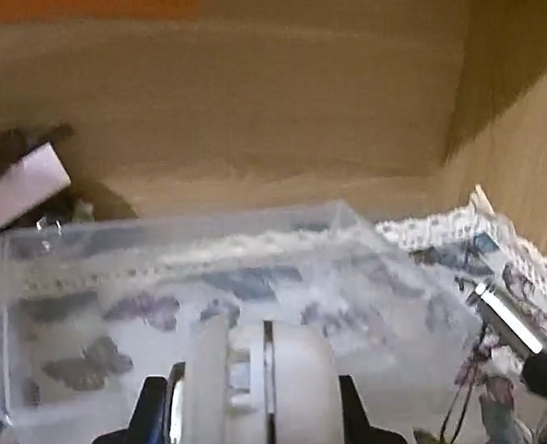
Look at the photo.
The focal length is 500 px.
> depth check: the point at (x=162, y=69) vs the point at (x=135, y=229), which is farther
The point at (x=162, y=69) is the more distant one.
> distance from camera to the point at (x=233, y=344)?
Somewhere near 102 mm.
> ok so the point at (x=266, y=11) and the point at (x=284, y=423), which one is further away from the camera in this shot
The point at (x=266, y=11), by depth.
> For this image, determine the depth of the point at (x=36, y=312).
It's roughly 333 mm from the lens.
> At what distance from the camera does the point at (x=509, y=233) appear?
The depth is 485 mm.
